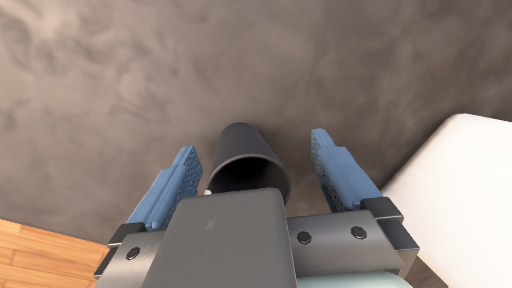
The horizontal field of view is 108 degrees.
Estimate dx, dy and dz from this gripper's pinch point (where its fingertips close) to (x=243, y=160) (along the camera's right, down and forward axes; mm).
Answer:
(-11, 10, 31)

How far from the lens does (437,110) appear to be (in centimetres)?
21.2

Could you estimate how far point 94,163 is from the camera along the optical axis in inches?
6.99

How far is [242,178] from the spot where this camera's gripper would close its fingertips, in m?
0.027

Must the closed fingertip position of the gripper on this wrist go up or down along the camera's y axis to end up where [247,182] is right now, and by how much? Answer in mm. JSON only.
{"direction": "down", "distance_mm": 26}

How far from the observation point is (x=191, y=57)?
6.16 inches

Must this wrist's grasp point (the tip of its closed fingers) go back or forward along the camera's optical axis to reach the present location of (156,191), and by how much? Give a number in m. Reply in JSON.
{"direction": "back", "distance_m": 0.049}

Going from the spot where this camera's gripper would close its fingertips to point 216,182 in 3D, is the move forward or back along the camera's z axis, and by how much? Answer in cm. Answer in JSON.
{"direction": "back", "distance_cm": 2.2}

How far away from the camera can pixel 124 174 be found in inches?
7.32

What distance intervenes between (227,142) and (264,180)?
0.149 feet

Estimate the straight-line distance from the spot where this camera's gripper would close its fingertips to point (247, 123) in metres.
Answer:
0.036

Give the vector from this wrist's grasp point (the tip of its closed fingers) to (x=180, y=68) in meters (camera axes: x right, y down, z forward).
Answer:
(-0.062, -0.070, 0.000)

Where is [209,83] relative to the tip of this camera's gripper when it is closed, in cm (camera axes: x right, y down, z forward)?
(-3.9, -6.0, 0.8)

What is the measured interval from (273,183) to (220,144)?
49 mm

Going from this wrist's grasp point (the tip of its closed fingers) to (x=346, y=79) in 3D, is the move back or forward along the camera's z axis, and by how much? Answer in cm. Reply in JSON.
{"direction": "forward", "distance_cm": 2.5}

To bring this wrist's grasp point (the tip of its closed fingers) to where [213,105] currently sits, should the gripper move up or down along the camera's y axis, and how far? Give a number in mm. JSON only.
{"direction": "up", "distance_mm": 42}

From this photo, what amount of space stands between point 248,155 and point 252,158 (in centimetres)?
8.7

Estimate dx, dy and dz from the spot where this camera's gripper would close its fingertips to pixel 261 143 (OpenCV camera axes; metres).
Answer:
(0.006, -0.007, -0.030)

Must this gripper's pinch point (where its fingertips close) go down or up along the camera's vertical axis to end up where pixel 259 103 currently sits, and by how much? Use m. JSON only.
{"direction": "up", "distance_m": 0.045}

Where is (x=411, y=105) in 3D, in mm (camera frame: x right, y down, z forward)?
(170, -42, 205)
